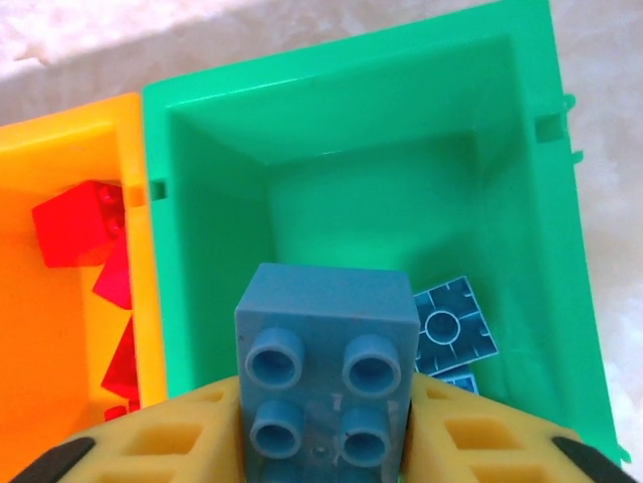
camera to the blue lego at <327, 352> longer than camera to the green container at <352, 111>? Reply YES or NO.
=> NO
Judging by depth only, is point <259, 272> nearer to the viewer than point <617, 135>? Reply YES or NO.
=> YES
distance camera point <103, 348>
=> 22.3 centimeters
